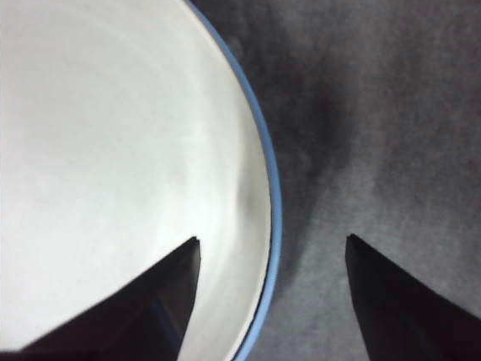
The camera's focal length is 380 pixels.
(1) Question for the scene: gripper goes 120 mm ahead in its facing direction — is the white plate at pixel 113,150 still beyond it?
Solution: Nope
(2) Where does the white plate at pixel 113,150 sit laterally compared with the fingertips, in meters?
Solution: Best guess: 0.068 m left.
